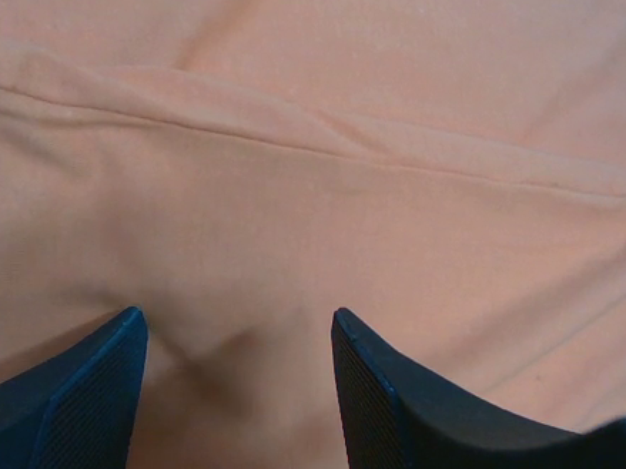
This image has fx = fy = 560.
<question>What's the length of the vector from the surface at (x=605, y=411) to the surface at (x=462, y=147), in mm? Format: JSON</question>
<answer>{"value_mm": 128}</answer>
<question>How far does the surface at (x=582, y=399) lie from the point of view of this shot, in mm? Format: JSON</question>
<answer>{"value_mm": 236}</answer>
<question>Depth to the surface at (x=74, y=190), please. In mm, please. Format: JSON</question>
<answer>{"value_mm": 143}</answer>
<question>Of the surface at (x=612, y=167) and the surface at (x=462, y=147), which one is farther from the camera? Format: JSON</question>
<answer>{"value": "surface at (x=612, y=167)"}</answer>
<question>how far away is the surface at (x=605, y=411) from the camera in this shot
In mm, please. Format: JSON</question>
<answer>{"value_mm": 242}</answer>
